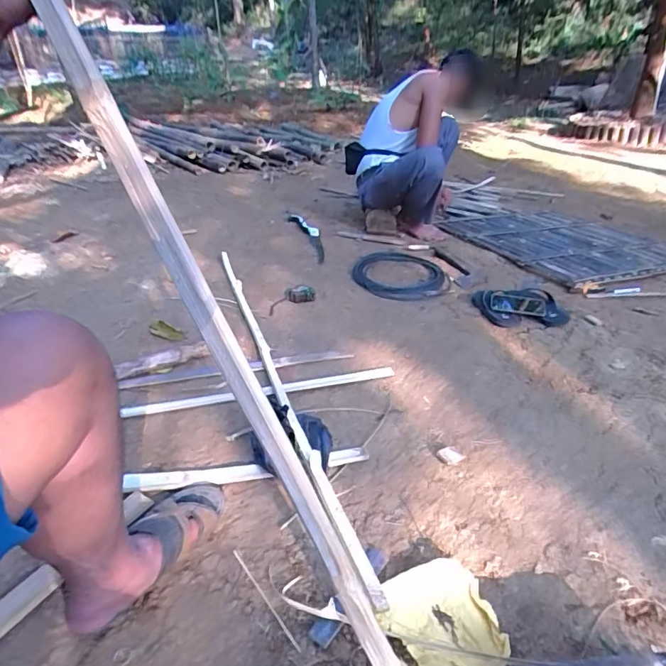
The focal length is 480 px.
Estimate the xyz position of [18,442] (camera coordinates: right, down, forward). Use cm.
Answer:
(-27.2, 9.5, 41.1)

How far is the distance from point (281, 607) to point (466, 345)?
862mm

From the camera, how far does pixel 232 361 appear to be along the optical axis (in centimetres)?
37.9

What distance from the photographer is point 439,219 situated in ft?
7.731

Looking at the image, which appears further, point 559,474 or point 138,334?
point 138,334

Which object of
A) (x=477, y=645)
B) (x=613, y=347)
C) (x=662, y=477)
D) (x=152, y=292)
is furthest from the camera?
(x=152, y=292)

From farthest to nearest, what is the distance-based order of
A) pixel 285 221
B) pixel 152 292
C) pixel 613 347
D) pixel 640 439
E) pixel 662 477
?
pixel 285 221 > pixel 152 292 > pixel 613 347 > pixel 640 439 > pixel 662 477

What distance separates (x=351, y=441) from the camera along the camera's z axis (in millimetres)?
1002

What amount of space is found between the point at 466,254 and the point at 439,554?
148.9cm

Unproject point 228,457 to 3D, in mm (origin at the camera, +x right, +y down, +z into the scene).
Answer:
(-211, 252, 965)

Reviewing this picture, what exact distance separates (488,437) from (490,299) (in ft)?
2.065

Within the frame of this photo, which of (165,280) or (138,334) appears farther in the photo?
(165,280)

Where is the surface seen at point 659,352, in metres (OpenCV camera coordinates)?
(0.905, 0.054, 1.322)

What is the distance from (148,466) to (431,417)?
60.3 centimetres

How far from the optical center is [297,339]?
4.662ft

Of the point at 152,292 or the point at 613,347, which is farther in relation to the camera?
the point at 152,292

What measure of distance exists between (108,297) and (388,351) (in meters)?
1.010

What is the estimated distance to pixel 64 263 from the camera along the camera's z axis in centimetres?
190.9

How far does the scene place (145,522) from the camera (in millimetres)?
759

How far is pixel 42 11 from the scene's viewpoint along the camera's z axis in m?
0.348

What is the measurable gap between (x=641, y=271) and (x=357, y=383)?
1313 mm

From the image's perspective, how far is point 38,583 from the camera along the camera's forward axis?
709mm

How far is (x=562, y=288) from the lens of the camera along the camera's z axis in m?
1.673
